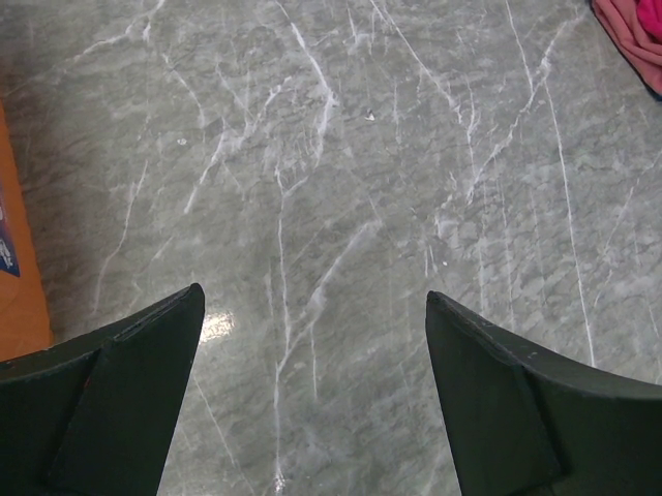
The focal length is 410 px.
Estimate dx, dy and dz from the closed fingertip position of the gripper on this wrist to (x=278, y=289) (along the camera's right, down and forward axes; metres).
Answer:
(-0.036, 0.014, 0.183)

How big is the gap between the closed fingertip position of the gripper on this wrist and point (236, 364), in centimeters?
18.7

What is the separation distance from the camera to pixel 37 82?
34.3cm

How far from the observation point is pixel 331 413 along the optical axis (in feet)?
1.027

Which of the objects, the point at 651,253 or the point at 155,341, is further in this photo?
the point at 651,253

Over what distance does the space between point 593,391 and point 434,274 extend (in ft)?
1.001

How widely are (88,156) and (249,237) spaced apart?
0.491ft

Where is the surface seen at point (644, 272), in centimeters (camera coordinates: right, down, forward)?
(31.9, 2.2, 40.5)

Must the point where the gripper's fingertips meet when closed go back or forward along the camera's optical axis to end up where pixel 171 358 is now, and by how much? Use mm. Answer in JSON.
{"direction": "back", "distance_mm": 29}

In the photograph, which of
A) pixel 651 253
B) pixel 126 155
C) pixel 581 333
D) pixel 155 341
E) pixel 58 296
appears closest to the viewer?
pixel 155 341

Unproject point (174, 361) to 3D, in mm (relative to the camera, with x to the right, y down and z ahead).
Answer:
(-47, 33, 122)

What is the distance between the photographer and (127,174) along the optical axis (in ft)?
1.101

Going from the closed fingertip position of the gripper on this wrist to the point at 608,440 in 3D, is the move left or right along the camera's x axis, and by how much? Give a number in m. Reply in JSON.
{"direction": "right", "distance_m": 0.043}

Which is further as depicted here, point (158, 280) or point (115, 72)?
point (115, 72)

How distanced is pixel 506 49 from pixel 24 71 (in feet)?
1.579

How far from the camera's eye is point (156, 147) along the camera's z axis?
1.137 feet

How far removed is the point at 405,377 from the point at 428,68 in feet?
1.031

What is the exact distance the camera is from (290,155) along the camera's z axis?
1.207ft

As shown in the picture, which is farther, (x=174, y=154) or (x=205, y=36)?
(x=205, y=36)

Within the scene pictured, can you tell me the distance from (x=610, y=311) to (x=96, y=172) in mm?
482

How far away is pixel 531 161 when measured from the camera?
16.41 inches

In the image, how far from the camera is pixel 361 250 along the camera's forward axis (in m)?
0.355

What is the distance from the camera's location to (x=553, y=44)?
0.471 m

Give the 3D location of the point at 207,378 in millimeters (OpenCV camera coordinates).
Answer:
(-92, 96, 303)

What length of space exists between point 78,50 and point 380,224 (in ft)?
1.025

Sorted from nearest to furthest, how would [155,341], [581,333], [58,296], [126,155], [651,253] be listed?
[155,341], [58,296], [126,155], [581,333], [651,253]

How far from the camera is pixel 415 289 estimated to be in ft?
1.162
